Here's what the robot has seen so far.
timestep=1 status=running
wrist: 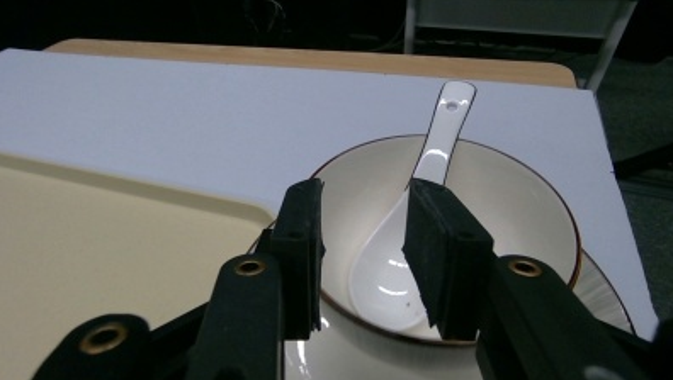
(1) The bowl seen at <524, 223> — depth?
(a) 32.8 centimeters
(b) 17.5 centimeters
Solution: (b) 17.5 centimeters
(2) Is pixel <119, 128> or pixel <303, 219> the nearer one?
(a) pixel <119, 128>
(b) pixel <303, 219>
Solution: (b) pixel <303, 219>
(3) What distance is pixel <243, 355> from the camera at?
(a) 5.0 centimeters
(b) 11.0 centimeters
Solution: (a) 5.0 centimeters
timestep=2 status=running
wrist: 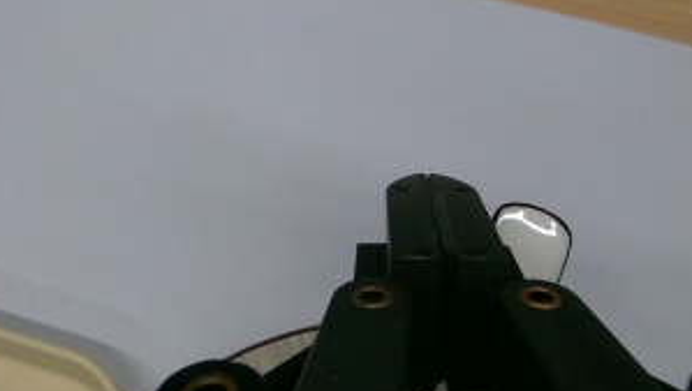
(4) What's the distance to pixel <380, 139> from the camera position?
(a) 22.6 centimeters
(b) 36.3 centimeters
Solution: (a) 22.6 centimeters
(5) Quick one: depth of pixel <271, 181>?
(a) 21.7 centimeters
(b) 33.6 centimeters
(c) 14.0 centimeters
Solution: (a) 21.7 centimeters
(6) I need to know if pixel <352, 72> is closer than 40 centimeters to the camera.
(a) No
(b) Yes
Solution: (b) Yes
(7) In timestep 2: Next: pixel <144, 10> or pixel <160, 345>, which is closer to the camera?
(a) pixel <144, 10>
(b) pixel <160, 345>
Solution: (b) pixel <160, 345>
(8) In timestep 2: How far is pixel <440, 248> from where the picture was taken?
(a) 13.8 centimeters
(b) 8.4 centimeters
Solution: (b) 8.4 centimeters
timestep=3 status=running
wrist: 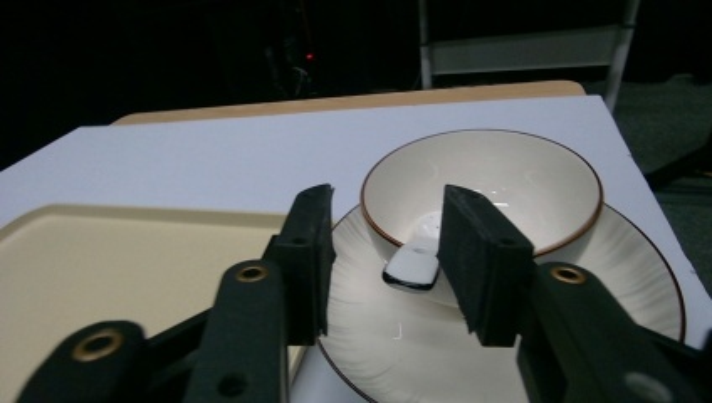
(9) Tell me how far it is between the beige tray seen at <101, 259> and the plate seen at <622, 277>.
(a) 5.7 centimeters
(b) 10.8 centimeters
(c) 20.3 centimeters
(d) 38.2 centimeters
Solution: (d) 38.2 centimeters
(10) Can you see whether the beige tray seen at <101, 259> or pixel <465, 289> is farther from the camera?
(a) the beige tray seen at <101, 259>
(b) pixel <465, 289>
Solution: (a) the beige tray seen at <101, 259>
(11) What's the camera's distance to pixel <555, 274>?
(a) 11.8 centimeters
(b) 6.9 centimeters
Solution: (b) 6.9 centimeters
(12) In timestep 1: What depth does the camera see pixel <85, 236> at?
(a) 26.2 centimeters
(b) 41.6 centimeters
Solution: (a) 26.2 centimeters
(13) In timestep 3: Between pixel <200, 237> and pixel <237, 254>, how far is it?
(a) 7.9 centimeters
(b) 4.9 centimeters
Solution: (b) 4.9 centimeters
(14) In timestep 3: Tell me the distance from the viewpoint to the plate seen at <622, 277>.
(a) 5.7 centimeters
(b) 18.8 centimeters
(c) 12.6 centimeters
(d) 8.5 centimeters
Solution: (b) 18.8 centimeters
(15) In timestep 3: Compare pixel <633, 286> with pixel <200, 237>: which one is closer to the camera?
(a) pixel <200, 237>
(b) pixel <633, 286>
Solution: (b) pixel <633, 286>
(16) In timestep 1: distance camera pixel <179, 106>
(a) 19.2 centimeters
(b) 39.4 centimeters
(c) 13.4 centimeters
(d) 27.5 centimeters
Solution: (b) 39.4 centimeters
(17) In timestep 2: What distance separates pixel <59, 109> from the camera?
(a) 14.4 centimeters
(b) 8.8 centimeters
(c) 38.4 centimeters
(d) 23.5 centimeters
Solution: (d) 23.5 centimeters
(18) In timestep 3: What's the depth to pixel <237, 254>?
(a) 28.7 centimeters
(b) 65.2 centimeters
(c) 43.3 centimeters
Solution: (a) 28.7 centimeters
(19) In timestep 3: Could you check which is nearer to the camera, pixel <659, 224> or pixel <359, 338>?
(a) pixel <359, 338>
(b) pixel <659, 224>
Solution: (a) pixel <359, 338>
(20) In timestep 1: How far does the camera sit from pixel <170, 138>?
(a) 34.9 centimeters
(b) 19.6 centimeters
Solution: (a) 34.9 centimeters
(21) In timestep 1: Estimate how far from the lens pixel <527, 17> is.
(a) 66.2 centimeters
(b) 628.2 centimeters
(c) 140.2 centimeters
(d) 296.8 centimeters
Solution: (c) 140.2 centimeters
